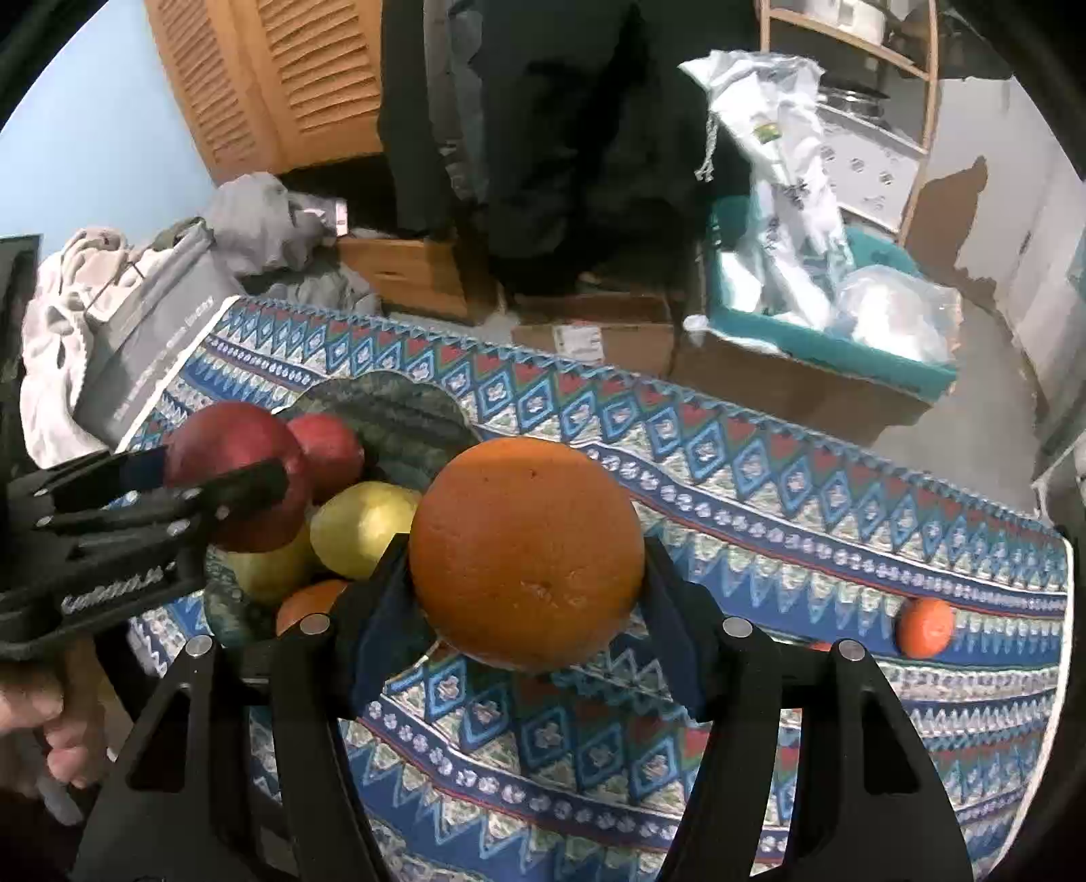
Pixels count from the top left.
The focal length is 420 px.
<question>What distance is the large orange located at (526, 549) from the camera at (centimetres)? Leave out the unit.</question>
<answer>8.7</answer>
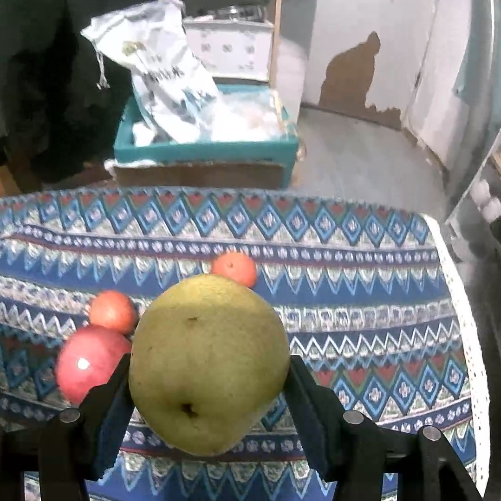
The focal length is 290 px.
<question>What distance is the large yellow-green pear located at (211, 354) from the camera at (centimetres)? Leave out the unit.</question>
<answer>8.1</answer>
